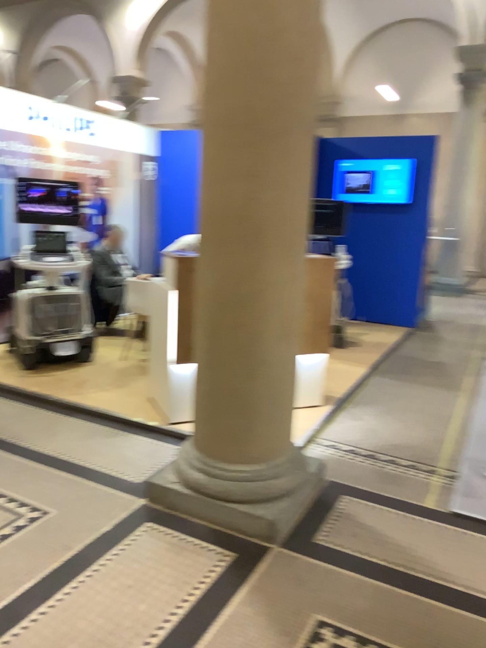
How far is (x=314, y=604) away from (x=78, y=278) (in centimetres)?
352

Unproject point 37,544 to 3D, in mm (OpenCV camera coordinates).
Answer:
(-882, 983, 2322)

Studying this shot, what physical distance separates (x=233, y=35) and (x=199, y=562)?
2.20m

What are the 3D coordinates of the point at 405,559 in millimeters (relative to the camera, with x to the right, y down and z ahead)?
(708, 1054, 2334)

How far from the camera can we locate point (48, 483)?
2824 millimetres

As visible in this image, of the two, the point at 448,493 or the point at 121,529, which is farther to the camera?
the point at 448,493

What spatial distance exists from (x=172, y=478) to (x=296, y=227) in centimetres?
139

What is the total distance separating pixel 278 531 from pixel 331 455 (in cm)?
96

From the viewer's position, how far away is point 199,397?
260cm

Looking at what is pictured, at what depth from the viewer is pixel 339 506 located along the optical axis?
2.74 m

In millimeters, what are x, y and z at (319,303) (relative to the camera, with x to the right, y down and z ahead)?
(537, -92, 3752)

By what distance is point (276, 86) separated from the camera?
7.35 ft

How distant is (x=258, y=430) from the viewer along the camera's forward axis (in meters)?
2.54

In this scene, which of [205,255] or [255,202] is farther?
[205,255]

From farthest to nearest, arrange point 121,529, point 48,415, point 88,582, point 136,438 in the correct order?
point 48,415 → point 136,438 → point 121,529 → point 88,582

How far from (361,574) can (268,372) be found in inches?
36.7

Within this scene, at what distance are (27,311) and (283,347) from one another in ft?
9.75

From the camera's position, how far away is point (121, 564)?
2.22 meters

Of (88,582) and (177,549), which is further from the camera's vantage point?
(177,549)

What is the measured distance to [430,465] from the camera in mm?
3246

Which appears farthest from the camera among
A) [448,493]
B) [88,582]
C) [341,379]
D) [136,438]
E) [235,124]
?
[341,379]

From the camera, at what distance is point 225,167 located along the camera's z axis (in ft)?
7.70

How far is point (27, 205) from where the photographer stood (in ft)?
14.7
